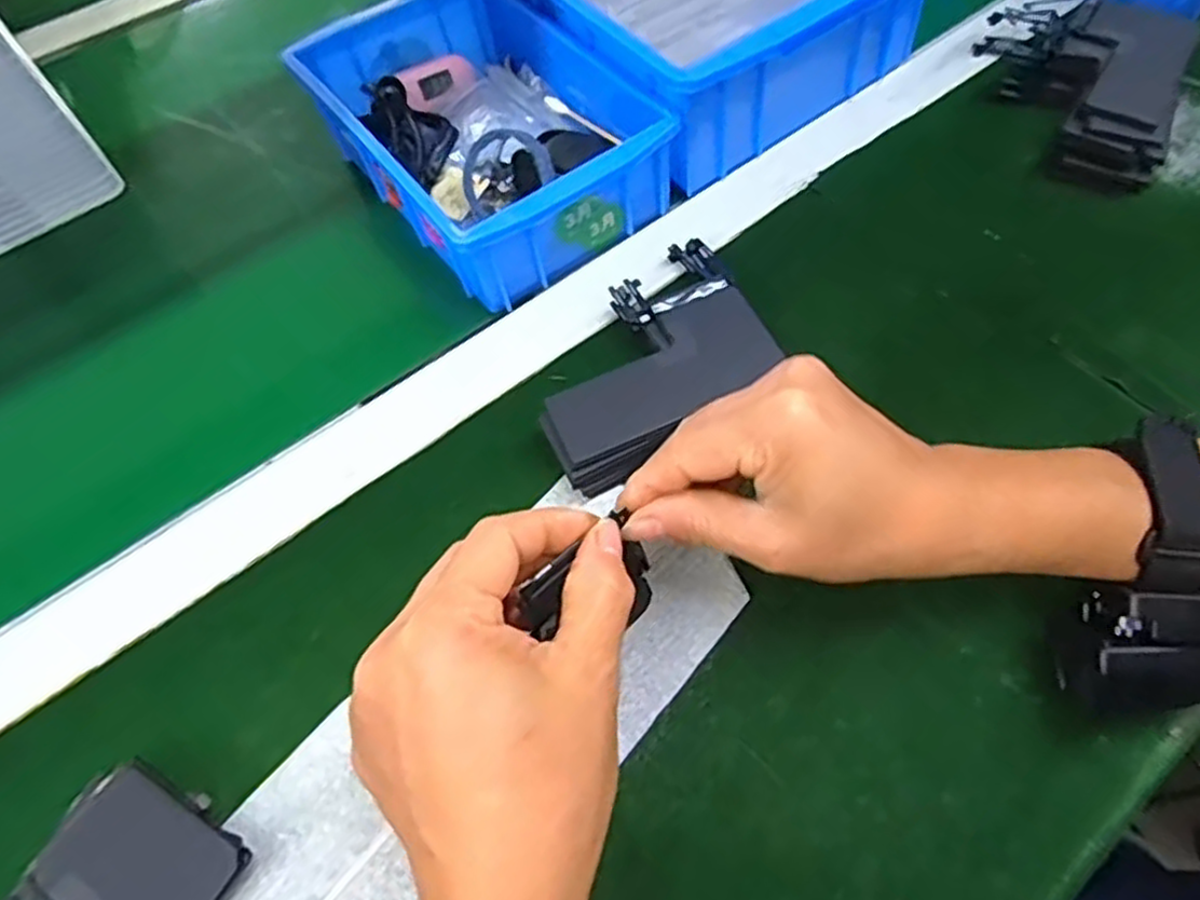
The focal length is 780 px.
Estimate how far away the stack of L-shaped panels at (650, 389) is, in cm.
37.1
